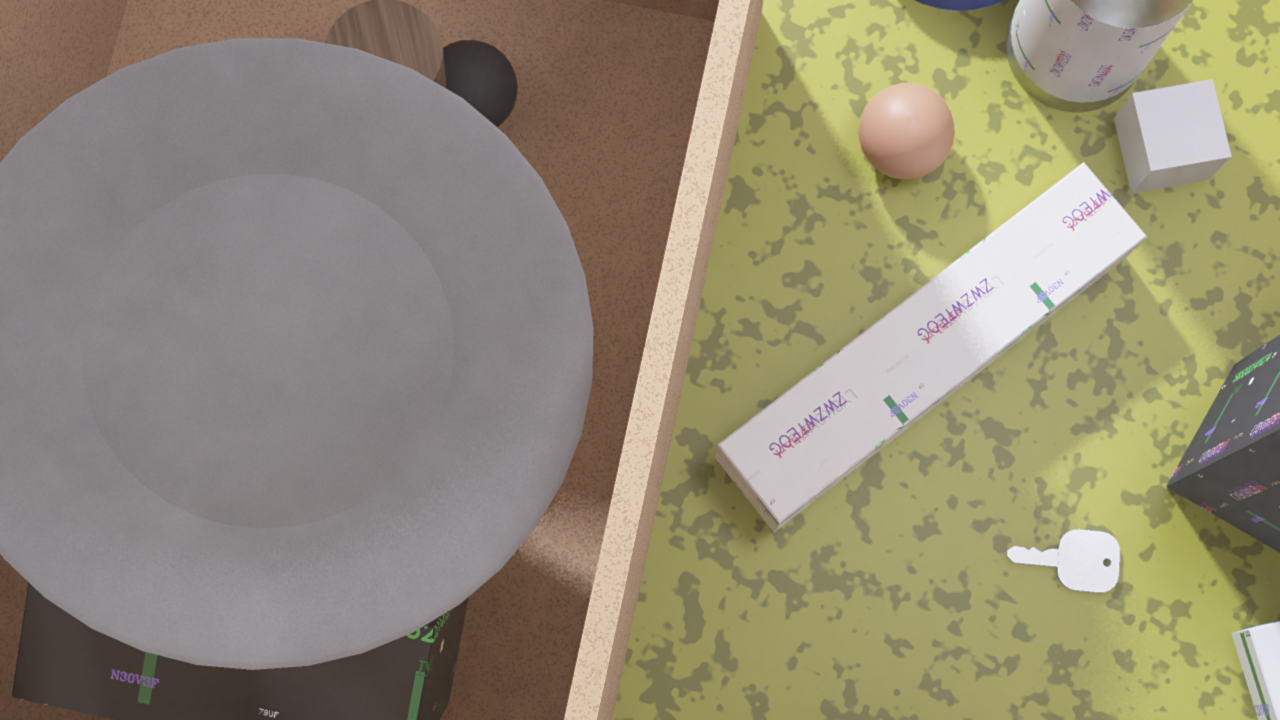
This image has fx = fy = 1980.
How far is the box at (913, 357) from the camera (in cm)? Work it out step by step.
Actual span ≈ 20.7 cm
Edge pixels: (742, 491), (1115, 200)
Apparent span = √((1115 - 742)² + (491 - 200)²) = 473 px
Distance = focal length × actual span / apparent span = 1980 × 20.7 / 473 = 86.7 cm
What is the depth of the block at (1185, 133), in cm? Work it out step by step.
Actual span ≈ 4.6 cm
Edge pixels: (1120, 145), (1223, 127)
Apparent span = √((1223 - 1120)² + (145 - 127)²) = 105 px
Distance = focal length × actual span / apparent span = 1980 × 4.6 / 105 = 86.7 cm
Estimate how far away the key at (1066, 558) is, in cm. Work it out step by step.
Actual span ≈ 4.9 cm
Edge pixels: (1006, 553), (1118, 564)
Apparent span = √((1118 - 1006)² + (564 - 553)²) = 113 px
Distance = focal length × actual span / apparent span = 1980 × 4.9 / 113 = 85.9 cm
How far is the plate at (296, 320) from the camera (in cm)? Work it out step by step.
Actual span ≈ 22.3 cm
Edge pixels: (296, 38), (296, 666)
Apparent span = 666 - 38 = 628 px
Distance = focal length × actual span / apparent span = 1980 × 22.3 / 628 = 70.3 cm
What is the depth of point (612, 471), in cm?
87.5
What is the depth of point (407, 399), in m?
0.707
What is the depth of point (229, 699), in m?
0.763
